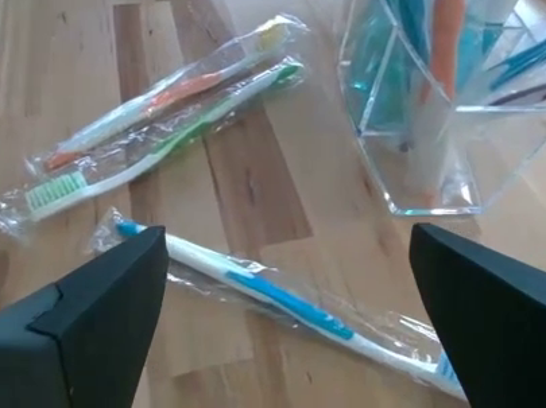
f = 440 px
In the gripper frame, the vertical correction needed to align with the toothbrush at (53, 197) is 34 mm down.
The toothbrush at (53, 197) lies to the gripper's left.
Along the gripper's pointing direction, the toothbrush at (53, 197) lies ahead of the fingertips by 99 mm.
